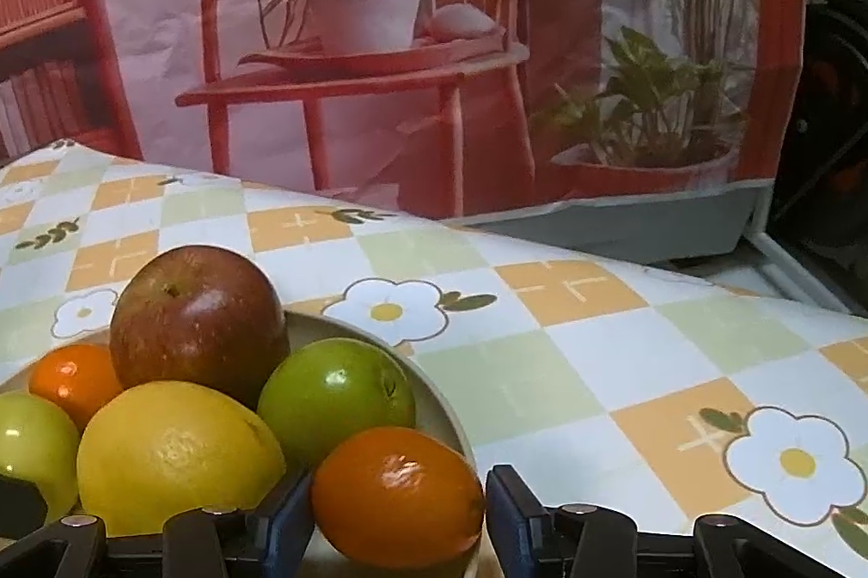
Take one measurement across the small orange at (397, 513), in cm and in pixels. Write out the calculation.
True size: about 3.0 cm
Edge pixels: (397, 427), (397, 568)
Apparent size = 568 - 427 = 141 px
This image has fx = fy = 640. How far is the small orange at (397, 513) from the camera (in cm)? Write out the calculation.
Depth = focal length * true size / apparent size = 640 * 3.0 / 141 = 13.6 cm
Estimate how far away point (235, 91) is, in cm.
76.3
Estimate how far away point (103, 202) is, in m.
0.420
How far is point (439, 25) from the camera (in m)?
0.760
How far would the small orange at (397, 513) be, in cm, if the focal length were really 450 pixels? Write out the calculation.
Depth = focal length * true size / apparent size = 450 * 3.0 / 141 = 9.6 cm
